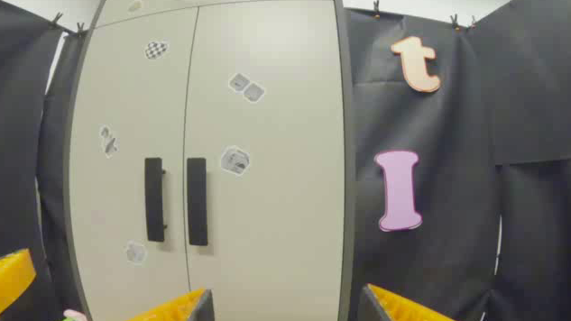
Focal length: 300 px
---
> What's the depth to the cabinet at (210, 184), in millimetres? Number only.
433
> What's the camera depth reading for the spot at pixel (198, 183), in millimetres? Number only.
409
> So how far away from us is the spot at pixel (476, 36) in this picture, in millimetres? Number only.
920
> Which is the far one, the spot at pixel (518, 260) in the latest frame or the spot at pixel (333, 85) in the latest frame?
spot at pixel (518, 260) in the latest frame
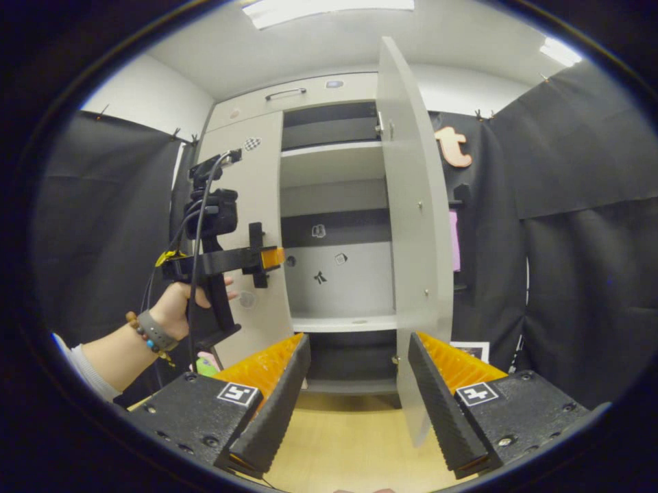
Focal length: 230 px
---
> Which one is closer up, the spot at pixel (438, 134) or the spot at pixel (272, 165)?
spot at pixel (272, 165)
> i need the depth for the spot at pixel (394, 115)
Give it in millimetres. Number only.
255
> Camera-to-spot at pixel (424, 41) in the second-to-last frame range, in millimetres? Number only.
998
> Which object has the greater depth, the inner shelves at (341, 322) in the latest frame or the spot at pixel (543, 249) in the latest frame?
spot at pixel (543, 249) in the latest frame
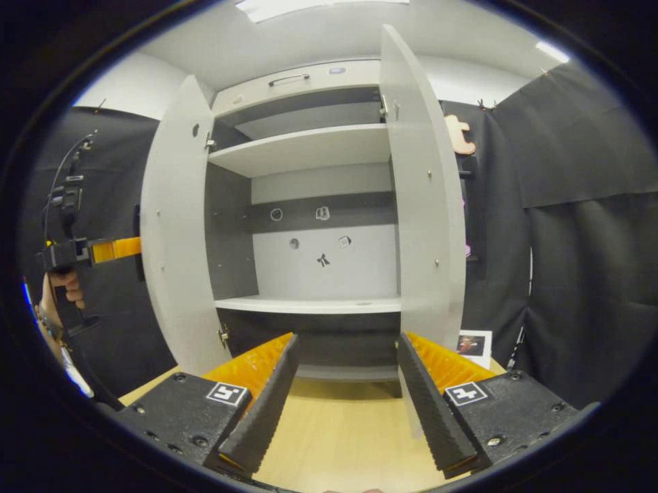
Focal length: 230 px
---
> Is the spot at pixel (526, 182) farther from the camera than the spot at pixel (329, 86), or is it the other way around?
spot at pixel (526, 182)
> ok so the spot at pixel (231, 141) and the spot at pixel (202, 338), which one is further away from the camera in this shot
spot at pixel (231, 141)
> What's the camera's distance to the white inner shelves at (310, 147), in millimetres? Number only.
488
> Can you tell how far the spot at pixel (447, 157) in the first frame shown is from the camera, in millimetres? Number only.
940
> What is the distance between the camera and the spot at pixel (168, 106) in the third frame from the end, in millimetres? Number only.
445
